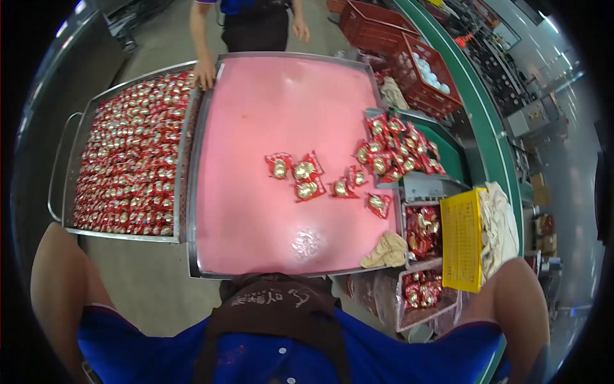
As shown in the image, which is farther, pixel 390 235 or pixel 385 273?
pixel 385 273

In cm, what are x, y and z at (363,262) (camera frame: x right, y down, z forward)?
(19.6, 25.2, 69.9)

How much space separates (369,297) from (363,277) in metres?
0.135

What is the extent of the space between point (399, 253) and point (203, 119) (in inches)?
37.93

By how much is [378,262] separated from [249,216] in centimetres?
51.8

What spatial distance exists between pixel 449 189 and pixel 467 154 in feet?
1.410

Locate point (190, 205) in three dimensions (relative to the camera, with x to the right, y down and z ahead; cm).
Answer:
(-43.8, 3.6, 61.7)

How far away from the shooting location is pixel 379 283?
878 millimetres

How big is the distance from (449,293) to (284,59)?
158.8cm

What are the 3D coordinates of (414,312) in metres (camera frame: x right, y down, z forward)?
(0.527, 0.602, 0.779)

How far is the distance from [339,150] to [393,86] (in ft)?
1.402

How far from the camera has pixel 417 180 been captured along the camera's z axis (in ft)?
2.351

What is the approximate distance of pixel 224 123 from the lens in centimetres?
71.3

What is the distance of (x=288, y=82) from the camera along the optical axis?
80.3 centimetres

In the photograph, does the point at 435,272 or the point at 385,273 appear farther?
the point at 435,272

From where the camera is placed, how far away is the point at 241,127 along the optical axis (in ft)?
2.387

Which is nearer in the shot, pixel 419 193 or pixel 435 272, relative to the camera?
pixel 419 193

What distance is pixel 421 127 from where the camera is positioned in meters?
0.910

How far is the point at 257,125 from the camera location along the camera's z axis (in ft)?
2.430

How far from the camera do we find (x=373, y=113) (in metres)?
0.771

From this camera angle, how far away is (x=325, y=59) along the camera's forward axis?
0.871 metres
